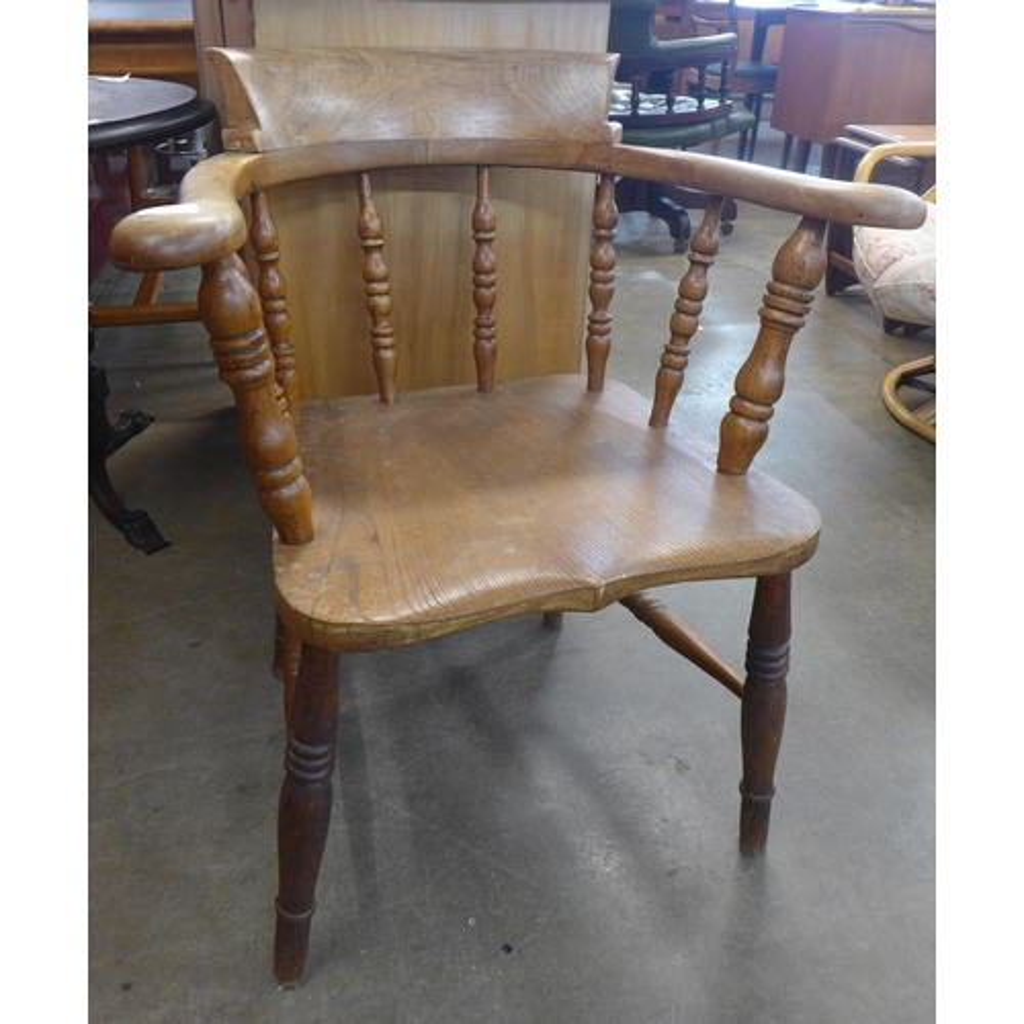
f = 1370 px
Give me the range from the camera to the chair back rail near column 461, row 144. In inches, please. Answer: 55.2in
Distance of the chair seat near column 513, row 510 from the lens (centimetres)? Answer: 122.3cm
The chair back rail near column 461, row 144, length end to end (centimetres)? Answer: 75.9cm
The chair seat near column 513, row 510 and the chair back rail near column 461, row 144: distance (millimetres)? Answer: 420mm
